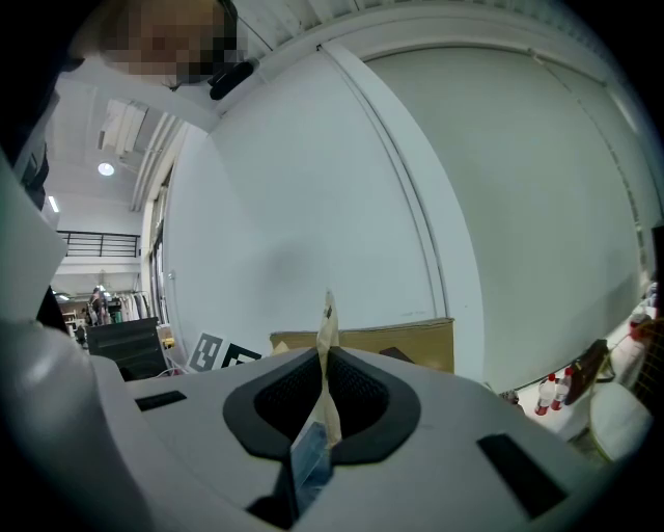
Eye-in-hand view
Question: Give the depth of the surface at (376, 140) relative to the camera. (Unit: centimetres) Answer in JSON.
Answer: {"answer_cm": 44}

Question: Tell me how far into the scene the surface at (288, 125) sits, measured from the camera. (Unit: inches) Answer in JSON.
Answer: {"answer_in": 23}

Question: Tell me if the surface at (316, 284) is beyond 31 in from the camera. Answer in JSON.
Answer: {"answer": false}

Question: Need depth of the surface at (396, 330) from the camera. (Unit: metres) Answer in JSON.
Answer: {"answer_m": 0.37}

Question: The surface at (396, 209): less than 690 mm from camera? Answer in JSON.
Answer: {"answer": true}

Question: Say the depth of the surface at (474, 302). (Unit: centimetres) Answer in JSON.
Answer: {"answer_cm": 30}

